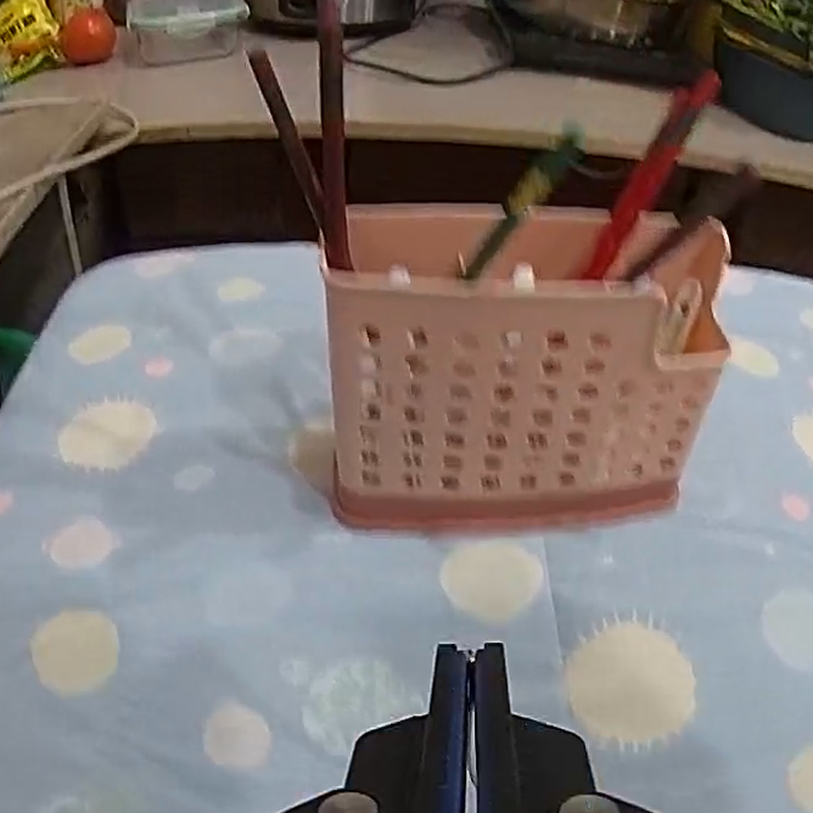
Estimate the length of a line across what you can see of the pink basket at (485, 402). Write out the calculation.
Actual size ≈ 17.6 cm
Edge pixels: (331, 368), (721, 368)
Size in pixels = 721 - 331 = 390 px
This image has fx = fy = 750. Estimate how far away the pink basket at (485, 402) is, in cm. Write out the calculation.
Distance = focal length * actual size / size in pixels = 750 * 17.6 / 390 = 33.8 cm
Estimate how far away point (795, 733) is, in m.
0.314
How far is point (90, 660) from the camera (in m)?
0.307
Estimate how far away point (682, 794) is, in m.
0.293
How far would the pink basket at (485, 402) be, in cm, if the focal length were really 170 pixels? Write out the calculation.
Distance = focal length * actual size / size in pixels = 170 * 17.6 / 390 = 7.7 cm
